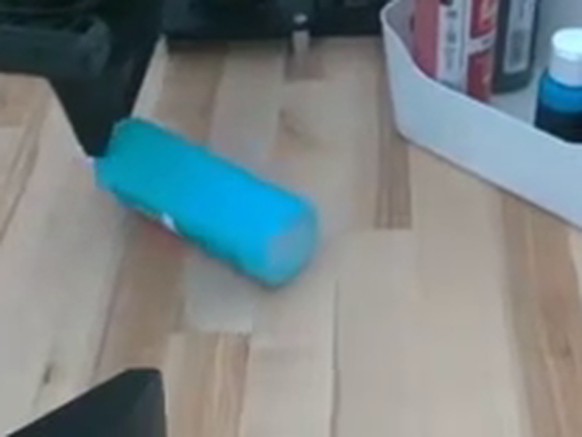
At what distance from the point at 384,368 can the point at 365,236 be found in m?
0.099

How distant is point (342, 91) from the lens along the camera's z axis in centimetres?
64.7

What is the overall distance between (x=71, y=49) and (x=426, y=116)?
0.229 meters

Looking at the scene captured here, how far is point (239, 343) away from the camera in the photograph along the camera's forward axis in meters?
0.479

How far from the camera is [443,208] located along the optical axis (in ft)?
1.793

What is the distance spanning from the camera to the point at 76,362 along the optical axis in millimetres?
477

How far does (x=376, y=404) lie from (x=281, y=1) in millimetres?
363

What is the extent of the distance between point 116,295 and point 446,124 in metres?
0.221

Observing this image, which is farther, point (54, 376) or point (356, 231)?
point (356, 231)

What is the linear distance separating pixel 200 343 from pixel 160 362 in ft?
0.075

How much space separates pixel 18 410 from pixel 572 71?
33.8cm

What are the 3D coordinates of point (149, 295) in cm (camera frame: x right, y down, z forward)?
(-7.8, 4.3, 50.9)

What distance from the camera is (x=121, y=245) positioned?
54.3 centimetres

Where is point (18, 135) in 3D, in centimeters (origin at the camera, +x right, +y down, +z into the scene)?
(-18.4, -5.5, 63.0)

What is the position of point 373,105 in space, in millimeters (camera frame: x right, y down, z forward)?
(58, -78, 632)

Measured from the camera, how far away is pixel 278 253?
48.6 cm

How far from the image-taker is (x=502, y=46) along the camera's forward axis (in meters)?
0.576

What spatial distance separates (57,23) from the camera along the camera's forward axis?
0.442 metres

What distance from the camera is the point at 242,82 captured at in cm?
66.4
